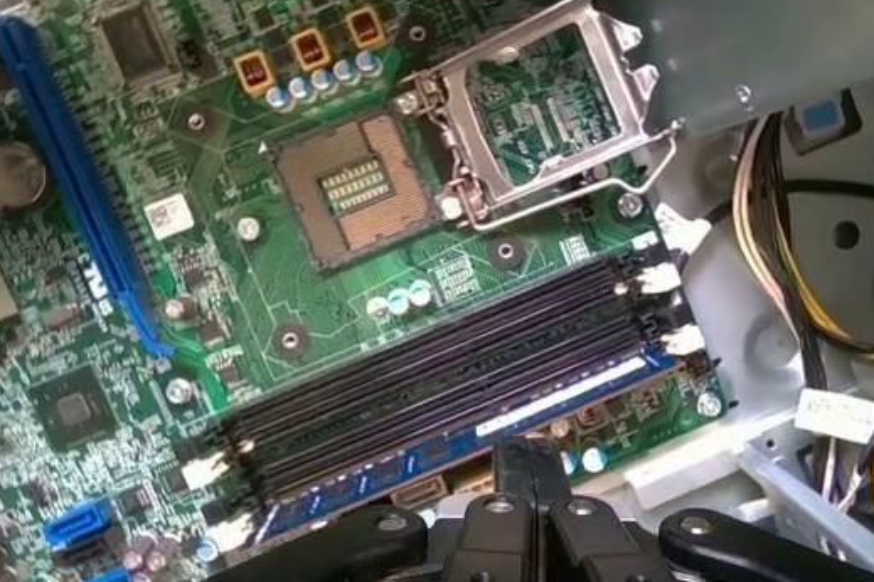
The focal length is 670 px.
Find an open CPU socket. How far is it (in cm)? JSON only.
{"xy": [351, 187], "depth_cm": 21.2}
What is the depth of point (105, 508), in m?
0.210
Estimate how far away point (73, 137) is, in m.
0.201
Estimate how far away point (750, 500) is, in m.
0.238
